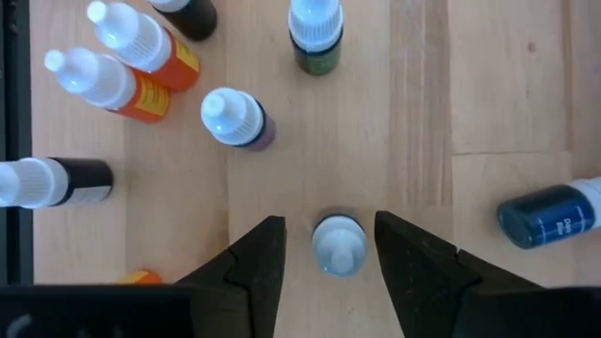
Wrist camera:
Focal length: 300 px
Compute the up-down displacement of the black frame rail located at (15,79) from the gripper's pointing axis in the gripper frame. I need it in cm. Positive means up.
4.6
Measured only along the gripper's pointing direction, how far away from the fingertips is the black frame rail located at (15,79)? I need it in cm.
4.5
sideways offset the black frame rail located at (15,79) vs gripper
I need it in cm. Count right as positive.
-13.9
